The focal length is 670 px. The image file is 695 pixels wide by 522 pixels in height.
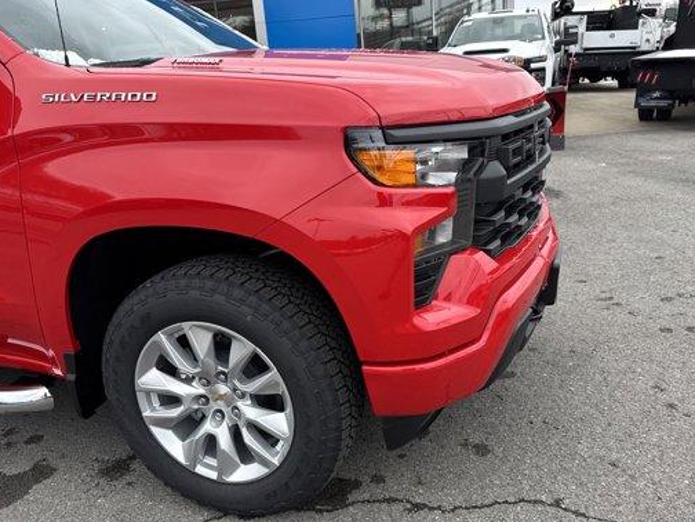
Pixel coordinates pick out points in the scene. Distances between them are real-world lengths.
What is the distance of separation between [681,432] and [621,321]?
116 cm

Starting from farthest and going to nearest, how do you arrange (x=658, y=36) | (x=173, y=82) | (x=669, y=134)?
(x=658, y=36) > (x=669, y=134) > (x=173, y=82)

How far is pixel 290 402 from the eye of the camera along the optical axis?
6.75 feet

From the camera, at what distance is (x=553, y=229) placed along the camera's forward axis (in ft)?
9.79

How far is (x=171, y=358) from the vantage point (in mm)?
2170

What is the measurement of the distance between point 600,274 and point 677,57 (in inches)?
281

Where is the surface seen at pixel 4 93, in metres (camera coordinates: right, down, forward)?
(-1.10, -0.53, 2.16)

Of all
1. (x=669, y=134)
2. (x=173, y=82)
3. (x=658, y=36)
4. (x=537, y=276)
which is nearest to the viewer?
(x=173, y=82)

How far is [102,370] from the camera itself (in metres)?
2.33

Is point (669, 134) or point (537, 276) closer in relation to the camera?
point (537, 276)

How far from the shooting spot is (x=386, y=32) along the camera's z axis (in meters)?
20.6

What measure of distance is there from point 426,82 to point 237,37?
185cm

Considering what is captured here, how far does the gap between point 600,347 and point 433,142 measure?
6.49 ft

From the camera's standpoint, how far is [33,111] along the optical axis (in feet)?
6.96

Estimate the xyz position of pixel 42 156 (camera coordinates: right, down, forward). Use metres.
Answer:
(-0.96, -0.33, 2.11)

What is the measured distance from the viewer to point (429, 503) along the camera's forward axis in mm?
2323

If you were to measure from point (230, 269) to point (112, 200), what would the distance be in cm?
41

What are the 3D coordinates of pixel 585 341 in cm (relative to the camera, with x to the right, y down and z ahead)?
(124, 42, 350)

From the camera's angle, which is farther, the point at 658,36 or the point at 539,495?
the point at 658,36

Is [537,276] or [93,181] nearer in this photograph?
[93,181]

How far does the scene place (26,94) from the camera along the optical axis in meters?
2.14

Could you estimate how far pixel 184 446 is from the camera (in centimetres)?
227

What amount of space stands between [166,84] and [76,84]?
1.03ft
